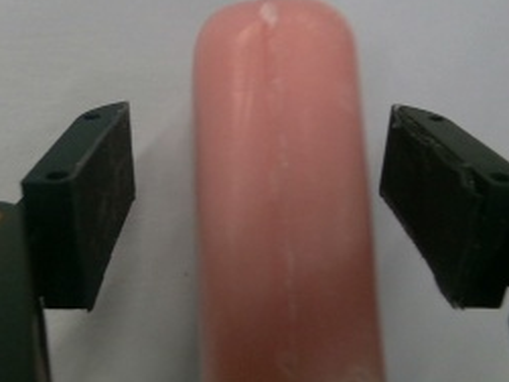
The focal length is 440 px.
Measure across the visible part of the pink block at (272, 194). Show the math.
Actual size ≈ 2.9 cm
Opposite edges: (199, 196), (367, 192)
Size in pixels = sqrt((367 - 199)^2 + (196 - 192)^2) = 168 px
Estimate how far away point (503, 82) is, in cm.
13.4
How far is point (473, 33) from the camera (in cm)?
13.6
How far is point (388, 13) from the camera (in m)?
0.135
